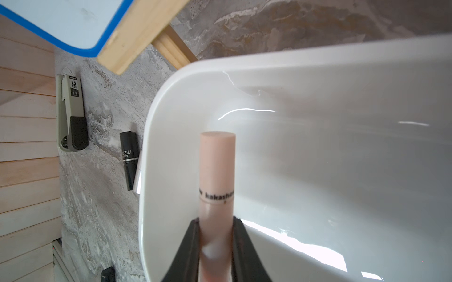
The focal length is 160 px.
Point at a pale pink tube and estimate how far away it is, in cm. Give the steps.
Pixel: (215, 213)
Endpoints: (199, 206), (233, 207)
Span in pixels = √((233 - 199)² + (207 - 206)²) = 34 px
Real span ≈ 1.7 cm
Depth = focal length · real span / span in pixels = 160 · 1.7 / 34 = 8.0 cm
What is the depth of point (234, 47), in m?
0.14
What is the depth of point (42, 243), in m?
0.52
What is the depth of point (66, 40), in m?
0.10
